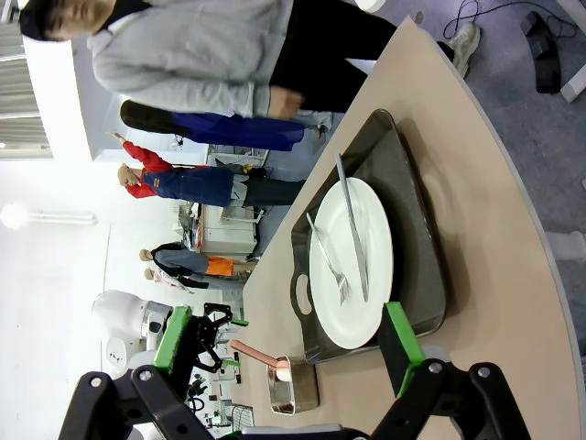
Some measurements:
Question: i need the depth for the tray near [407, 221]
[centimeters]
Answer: The camera is 39.1 centimeters from the tray near [407, 221].

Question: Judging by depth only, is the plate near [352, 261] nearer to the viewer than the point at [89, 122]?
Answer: Yes

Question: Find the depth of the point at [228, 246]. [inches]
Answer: Roughly 180.5 inches.

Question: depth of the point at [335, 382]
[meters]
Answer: The point at [335, 382] sits about 0.547 meters away.

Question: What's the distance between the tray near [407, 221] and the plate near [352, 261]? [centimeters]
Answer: roughly 13.0 centimeters

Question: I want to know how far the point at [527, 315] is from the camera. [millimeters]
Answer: Looks like 225 millimeters.

